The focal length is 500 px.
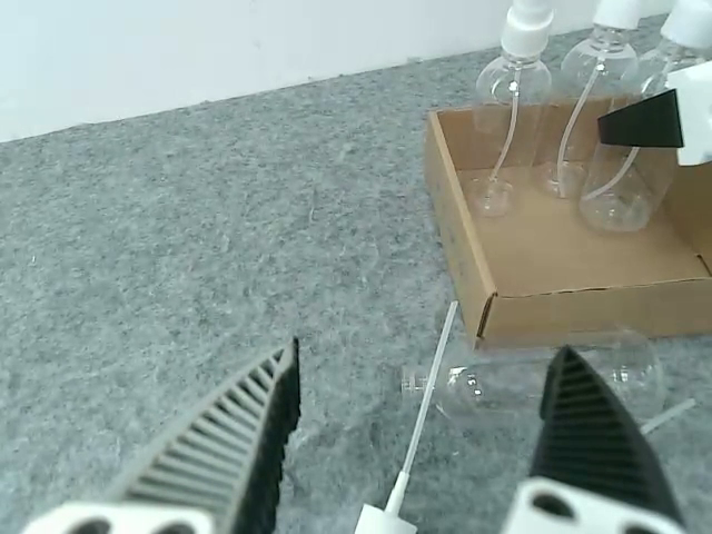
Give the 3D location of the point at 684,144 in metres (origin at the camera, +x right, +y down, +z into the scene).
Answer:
(0.158, -0.061, 0.240)

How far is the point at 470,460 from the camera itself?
0.251m

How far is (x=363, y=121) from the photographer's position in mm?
454

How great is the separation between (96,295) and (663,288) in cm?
34.0

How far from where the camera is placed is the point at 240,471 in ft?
0.282

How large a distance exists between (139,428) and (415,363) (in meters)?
0.158

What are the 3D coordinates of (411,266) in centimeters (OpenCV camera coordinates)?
(3.8, -0.3, 33.7)

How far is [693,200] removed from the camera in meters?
0.328

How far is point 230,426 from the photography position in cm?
9.6

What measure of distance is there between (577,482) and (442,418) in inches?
7.52

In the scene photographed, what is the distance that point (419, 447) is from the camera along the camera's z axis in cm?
25.7

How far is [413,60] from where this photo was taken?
53.4 cm

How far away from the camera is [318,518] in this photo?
24.2 centimetres

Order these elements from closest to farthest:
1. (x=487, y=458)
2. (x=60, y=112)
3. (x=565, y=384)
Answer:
(x=565, y=384)
(x=487, y=458)
(x=60, y=112)

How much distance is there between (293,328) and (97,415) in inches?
4.70

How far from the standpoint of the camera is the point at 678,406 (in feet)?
0.843

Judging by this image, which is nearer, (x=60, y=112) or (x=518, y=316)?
(x=518, y=316)

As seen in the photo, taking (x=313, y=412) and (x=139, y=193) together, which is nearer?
(x=313, y=412)

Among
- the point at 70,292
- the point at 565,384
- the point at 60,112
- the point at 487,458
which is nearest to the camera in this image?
the point at 565,384

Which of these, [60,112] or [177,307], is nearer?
[177,307]

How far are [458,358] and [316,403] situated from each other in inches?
3.30

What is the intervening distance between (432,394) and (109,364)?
0.636 feet

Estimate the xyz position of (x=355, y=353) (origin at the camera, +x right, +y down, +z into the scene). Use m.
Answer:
(0.000, 0.049, 0.297)
